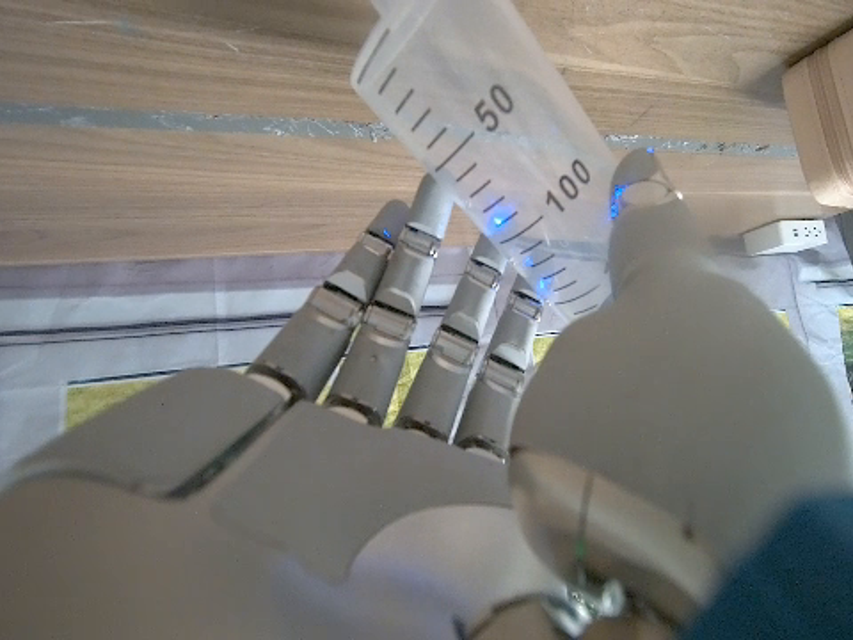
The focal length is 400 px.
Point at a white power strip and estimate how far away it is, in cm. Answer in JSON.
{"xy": [786, 237], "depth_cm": 74.4}
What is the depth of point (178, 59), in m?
0.204
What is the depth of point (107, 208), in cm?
32.7
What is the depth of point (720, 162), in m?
0.443
